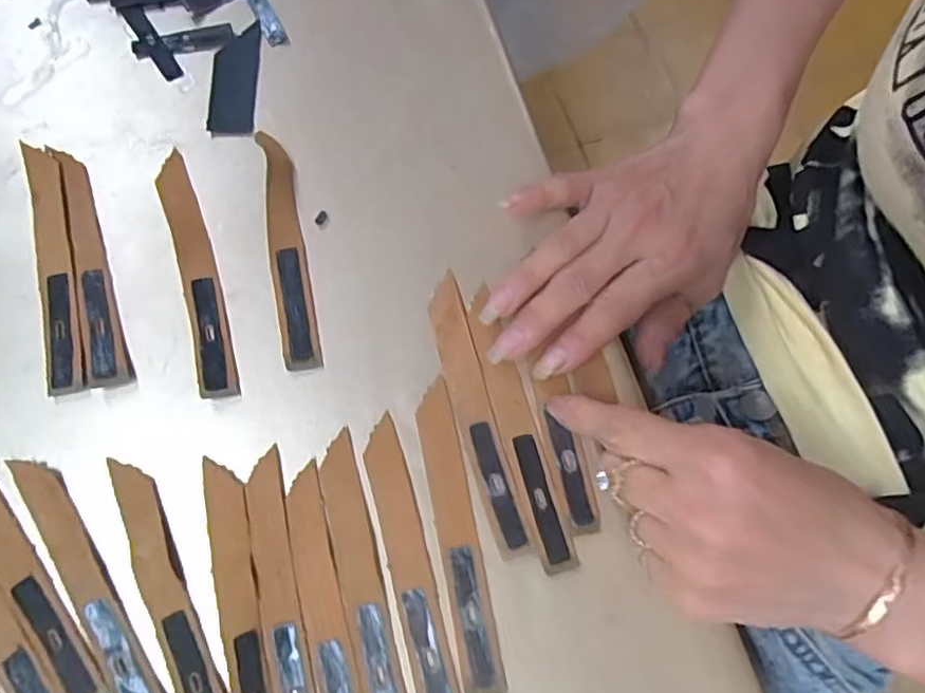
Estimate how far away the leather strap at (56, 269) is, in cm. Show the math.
Opposite edges: (40, 149), (68, 393)
Actual size ≈ 11.5 cm
Apparent size = √((68 − 40)² + (393 − 149)²) = 246 px
Focal length ≈ 650 px
Distance = focal length × actual size / apparent size = 650 × 11.5 / 246 = 30.4 cm
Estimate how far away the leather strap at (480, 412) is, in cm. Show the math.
Opposite edges: (440, 281), (521, 553)
Actual size ≈ 12.6 cm
Apparent size = √((521 − 440)² + (553 − 281)²) = 284 px
Distance = focal length × actual size / apparent size = 650 × 12.6 / 284 = 28.8 cm
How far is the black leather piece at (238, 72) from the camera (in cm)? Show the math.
Opposite edges: (250, 24), (239, 136)
Actual size ≈ 5.9 cm
Apparent size = √((250 − 239)² + (136 − 24)²) = 113 px
Distance = focal length × actual size / apparent size = 650 × 5.9 / 113 = 33.9 cm
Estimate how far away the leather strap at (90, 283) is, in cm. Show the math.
Opposite edges: (75, 159), (111, 387)
Actual size ≈ 10.8 cm
Apparent size = √((111 − 75)² + (387 − 159)²) = 231 px
Distance = focal length × actual size / apparent size = 650 × 10.8 / 231 = 30.4 cm
